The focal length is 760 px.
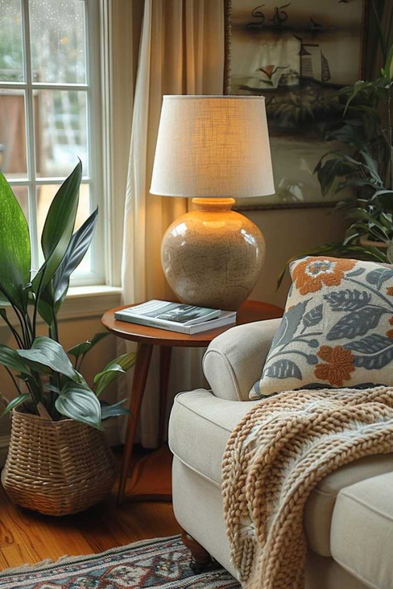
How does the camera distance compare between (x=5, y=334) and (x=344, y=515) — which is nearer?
(x=344, y=515)

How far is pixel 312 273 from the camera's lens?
2.11 metres

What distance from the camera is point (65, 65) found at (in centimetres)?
273

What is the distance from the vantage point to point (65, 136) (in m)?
2.79

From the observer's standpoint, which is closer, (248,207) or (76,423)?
(76,423)

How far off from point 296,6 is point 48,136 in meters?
1.11

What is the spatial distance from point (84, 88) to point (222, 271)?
90 cm

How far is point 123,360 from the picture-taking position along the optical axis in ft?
8.25

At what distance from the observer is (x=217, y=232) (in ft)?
7.98

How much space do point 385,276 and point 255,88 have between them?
3.90 feet

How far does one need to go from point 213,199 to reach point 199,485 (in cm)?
100

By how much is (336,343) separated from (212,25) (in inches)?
54.9

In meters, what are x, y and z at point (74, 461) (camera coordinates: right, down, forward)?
(-0.38, 0.53, 2.37)

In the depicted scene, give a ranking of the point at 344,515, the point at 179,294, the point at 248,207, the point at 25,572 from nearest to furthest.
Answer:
1. the point at 344,515
2. the point at 25,572
3. the point at 179,294
4. the point at 248,207

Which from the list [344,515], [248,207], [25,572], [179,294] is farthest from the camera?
[248,207]

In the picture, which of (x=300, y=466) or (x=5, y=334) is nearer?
(x=300, y=466)

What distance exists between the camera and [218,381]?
2.09 meters

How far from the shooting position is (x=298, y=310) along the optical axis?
6.75ft

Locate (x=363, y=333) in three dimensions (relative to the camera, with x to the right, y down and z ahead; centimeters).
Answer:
(43, 10, 195)

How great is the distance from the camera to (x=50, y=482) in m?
2.36

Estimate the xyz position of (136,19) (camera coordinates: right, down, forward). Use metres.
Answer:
(-0.21, -0.98, 2.69)

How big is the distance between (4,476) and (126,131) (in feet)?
4.18

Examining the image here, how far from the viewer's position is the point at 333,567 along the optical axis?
64.0 inches
